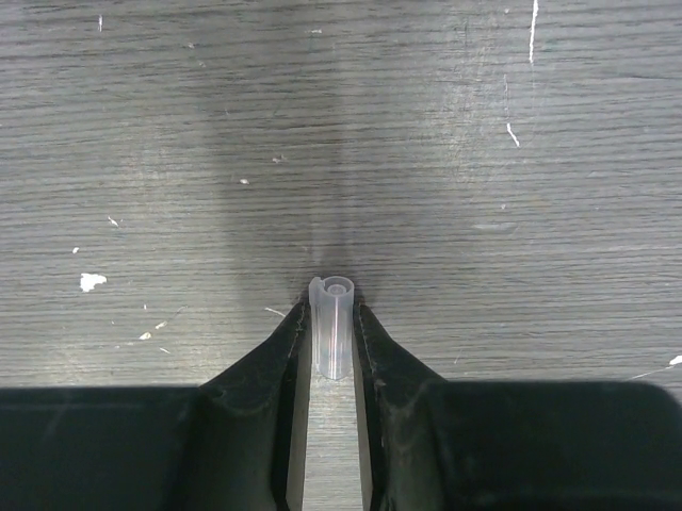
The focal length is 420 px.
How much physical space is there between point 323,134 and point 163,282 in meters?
0.075

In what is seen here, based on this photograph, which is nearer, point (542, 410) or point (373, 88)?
point (542, 410)

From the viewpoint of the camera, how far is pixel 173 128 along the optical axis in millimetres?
115

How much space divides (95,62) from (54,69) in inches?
0.44

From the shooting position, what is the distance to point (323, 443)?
19.5cm

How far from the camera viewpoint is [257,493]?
0.061 m

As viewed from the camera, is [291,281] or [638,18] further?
[291,281]

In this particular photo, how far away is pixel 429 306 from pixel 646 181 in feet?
0.250

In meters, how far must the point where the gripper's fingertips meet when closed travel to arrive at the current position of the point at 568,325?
0.090

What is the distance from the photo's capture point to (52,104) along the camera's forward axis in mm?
111

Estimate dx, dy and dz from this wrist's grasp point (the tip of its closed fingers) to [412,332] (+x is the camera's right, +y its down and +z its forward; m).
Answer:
(0.031, 0.009, 0.007)

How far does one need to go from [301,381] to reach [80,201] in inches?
3.50

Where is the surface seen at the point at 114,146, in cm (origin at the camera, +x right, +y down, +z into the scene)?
(-6.3, -3.2, 11.8)

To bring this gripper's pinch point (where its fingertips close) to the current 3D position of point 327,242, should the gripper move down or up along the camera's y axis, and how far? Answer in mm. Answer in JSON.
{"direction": "up", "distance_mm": 24}

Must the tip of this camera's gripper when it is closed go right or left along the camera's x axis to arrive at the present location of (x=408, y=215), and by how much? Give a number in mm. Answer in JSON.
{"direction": "right", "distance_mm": 25}

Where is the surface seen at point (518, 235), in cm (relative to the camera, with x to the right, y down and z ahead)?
(5.9, -0.8, 13.4)

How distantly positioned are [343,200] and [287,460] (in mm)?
78

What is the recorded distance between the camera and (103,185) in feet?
0.407

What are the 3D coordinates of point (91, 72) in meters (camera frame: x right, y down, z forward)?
(-0.063, -0.049, 0.107)

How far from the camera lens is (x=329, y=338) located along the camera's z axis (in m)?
0.146

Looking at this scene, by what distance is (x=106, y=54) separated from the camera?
0.344 ft

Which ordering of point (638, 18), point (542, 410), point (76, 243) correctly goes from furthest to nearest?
point (76, 243)
point (638, 18)
point (542, 410)

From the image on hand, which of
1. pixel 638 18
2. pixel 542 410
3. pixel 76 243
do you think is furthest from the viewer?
pixel 76 243

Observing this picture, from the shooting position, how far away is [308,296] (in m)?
0.147

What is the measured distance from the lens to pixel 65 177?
123 millimetres

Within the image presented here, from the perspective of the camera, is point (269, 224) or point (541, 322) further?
point (541, 322)

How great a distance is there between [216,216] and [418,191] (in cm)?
6.2
